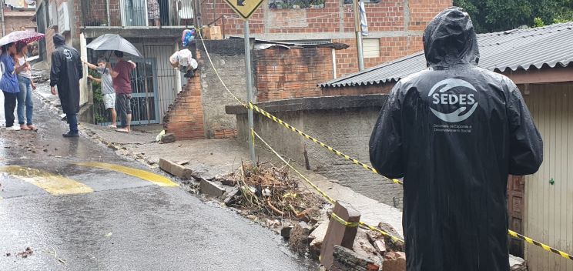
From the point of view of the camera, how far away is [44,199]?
6.97 meters

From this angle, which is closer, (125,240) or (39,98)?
(125,240)

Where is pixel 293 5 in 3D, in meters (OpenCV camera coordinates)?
(0.22, -4.27, 20.44)

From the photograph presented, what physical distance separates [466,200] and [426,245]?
0.31 m

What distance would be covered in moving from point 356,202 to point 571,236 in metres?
2.53

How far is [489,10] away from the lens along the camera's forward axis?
2527 centimetres

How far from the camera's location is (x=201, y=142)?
11.7 meters

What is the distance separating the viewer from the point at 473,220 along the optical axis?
3.11 m

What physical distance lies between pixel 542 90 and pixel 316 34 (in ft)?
44.0

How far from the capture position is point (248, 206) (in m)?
7.00

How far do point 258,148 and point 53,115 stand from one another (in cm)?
628

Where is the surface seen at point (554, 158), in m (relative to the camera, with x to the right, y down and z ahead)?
(3.24, 0.28, 7.52)

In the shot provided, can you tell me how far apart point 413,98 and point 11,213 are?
4900 mm

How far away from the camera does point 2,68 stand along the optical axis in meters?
11.1

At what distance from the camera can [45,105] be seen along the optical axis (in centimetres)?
1570

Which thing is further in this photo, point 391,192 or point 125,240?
point 391,192

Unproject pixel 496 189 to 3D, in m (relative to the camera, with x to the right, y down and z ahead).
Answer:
(1.06, 0.27, 3.14)

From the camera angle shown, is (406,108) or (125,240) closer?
(406,108)

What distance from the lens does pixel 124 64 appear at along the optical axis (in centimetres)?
1331

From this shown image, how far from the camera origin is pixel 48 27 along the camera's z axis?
24000 mm

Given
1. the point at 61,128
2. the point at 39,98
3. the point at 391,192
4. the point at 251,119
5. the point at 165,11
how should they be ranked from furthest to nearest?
the point at 165,11 → the point at 39,98 → the point at 61,128 → the point at 391,192 → the point at 251,119

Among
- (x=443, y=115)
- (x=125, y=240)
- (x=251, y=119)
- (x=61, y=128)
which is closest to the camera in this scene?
(x=443, y=115)

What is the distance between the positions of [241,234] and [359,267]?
5.34ft
